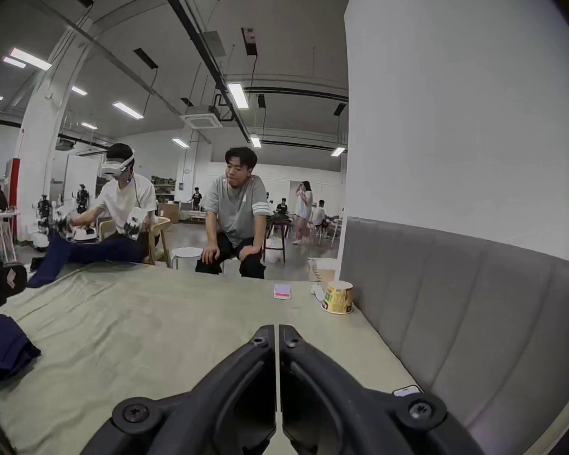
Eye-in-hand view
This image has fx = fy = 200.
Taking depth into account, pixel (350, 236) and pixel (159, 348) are 91.8cm apart.
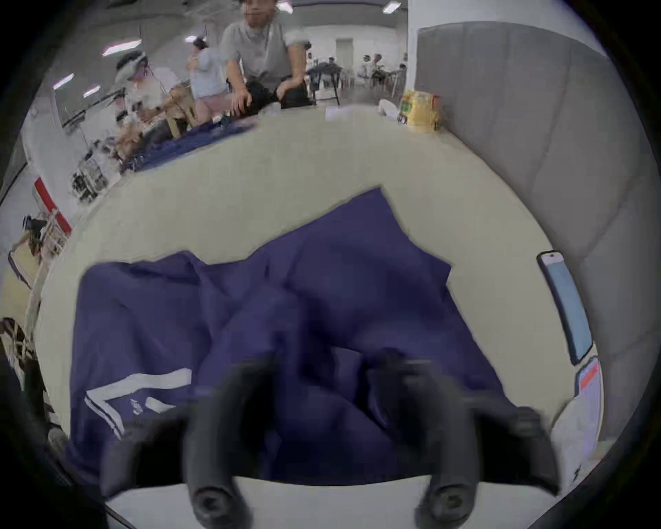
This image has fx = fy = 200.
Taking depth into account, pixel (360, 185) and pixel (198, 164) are 39.8cm apart.
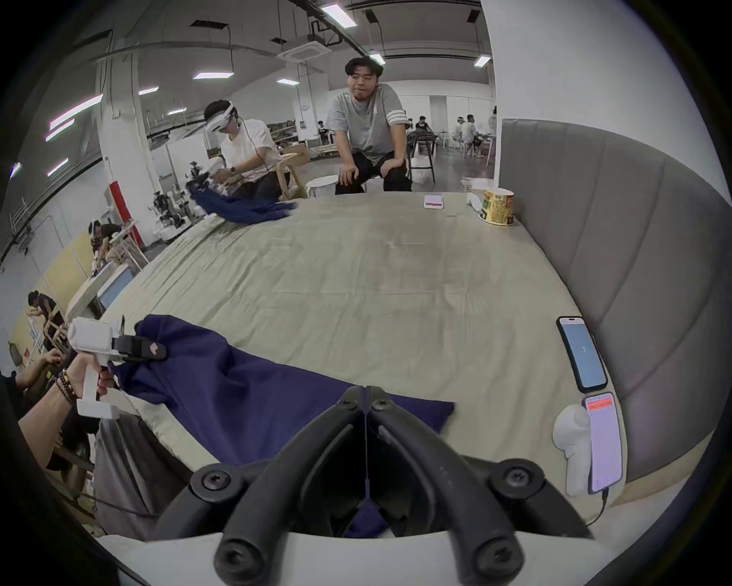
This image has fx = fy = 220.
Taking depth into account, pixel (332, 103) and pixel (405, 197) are 84.6cm apart.
